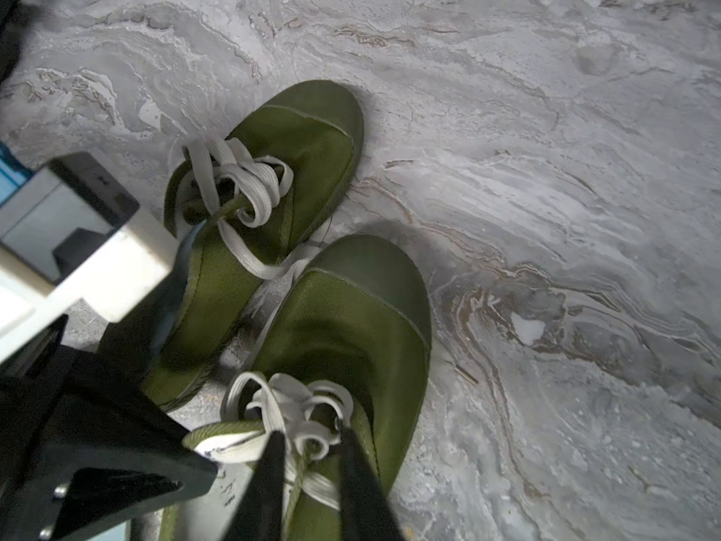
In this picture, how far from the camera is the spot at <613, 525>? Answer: 21.9 cm
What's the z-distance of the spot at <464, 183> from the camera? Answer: 27.2 cm
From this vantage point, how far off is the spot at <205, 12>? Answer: 31.3 cm
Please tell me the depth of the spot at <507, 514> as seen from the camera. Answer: 21.6 cm
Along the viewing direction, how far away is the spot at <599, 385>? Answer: 23.9 cm
